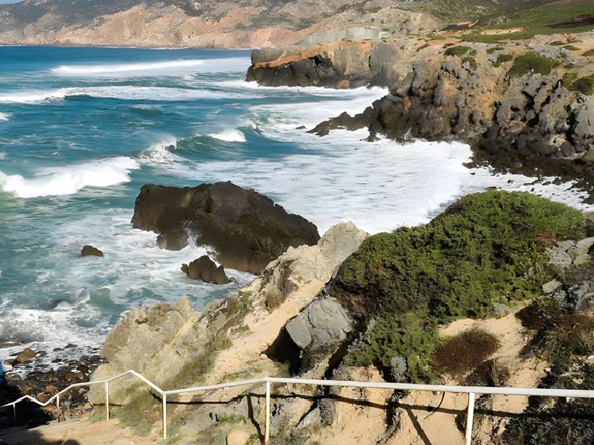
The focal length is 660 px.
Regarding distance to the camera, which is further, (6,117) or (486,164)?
(6,117)

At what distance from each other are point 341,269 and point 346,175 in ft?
74.5

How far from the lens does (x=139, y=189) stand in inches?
1160

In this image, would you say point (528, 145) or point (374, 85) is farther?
point (374, 85)

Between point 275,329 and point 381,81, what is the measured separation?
53.8 meters

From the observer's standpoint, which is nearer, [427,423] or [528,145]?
[427,423]

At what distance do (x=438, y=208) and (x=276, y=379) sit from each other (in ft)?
64.4

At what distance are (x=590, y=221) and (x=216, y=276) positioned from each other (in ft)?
39.0

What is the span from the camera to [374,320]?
8231 millimetres

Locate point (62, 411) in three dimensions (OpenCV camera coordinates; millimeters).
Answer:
(-4748, 3847, 12855)

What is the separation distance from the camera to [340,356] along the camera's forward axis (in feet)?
27.5

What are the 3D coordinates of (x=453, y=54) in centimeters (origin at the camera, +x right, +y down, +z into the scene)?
(986, -1072, 4332)

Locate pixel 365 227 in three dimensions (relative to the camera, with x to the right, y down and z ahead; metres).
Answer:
(2.32, 0.17, 23.14)

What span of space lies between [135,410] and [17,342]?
22.6 feet

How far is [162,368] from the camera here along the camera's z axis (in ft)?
36.6

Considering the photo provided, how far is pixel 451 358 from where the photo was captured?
284 inches

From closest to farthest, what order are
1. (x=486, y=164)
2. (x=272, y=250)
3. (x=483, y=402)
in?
1. (x=483, y=402)
2. (x=272, y=250)
3. (x=486, y=164)

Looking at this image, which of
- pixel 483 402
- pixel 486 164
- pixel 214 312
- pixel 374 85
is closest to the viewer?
pixel 483 402

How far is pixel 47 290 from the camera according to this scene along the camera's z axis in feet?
60.2

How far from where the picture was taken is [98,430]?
9.91 meters

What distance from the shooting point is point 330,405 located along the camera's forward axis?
717 centimetres

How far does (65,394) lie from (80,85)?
67298 millimetres

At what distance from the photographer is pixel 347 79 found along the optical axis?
68.0m
